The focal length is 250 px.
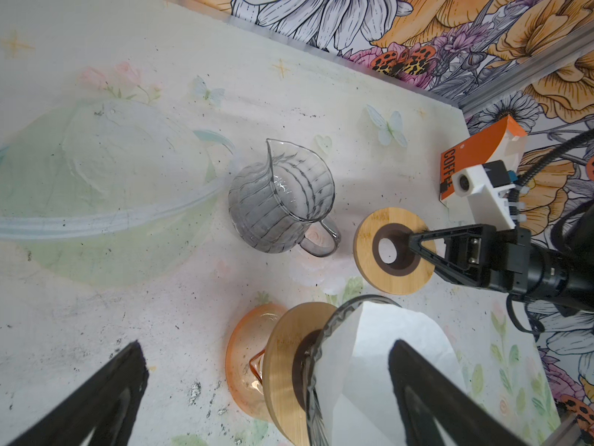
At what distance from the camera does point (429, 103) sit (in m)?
0.651

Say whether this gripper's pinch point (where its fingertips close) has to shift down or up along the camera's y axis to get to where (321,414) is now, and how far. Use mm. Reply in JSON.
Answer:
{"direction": "down", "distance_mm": 41}

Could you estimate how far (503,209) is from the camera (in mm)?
321

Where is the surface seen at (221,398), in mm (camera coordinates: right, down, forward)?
(-79, 167, 253)

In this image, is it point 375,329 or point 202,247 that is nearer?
point 375,329

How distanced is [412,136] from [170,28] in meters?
0.494

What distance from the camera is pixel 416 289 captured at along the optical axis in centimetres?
32.5

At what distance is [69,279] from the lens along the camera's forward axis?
205 millimetres

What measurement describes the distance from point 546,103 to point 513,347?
0.533 meters

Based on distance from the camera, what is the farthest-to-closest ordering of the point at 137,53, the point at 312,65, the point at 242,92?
1. the point at 312,65
2. the point at 242,92
3. the point at 137,53

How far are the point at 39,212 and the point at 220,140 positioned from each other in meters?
0.200

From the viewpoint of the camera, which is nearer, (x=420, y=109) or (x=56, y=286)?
(x=56, y=286)

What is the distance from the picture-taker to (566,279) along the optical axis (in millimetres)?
306

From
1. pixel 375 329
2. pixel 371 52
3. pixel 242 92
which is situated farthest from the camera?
pixel 371 52

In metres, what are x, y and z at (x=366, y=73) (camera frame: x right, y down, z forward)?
(0.150, -0.310, 0.564)

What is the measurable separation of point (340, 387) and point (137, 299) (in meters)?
0.203

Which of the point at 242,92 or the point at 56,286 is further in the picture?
the point at 242,92

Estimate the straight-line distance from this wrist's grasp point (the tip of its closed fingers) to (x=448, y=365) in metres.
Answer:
0.148

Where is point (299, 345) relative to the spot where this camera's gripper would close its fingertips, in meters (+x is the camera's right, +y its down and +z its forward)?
(0.012, 0.042, 0.108)

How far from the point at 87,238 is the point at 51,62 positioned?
183mm

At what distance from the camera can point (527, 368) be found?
0.585m

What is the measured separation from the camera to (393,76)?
0.627m

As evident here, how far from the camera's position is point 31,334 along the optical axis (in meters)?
0.185

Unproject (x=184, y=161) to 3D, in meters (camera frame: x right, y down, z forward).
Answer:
(-0.136, -0.069, 0.285)

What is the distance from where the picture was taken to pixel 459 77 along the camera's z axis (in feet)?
2.217

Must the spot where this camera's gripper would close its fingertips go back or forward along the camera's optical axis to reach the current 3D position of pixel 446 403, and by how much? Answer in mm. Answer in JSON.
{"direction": "back", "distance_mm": 20}

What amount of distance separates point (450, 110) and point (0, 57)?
2.808 ft
